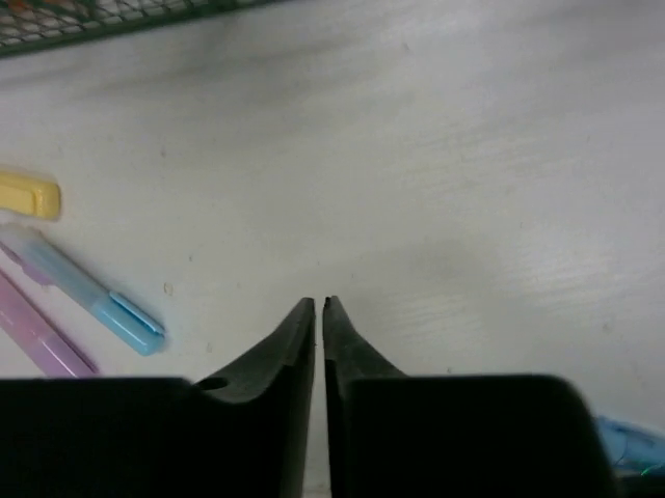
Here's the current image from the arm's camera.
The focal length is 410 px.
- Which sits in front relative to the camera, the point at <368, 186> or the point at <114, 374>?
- The point at <368, 186>.
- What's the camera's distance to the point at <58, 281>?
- About 24.4 centimeters.
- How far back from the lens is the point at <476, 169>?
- About 21.4 centimeters.
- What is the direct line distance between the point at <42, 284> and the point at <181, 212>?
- About 11.4 centimeters.
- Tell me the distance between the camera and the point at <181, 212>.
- About 24.3 centimeters.
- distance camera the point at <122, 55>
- About 22.6 centimeters.
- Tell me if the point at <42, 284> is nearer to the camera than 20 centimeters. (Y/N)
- N.
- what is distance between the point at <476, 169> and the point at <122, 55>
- About 20.4 centimeters.
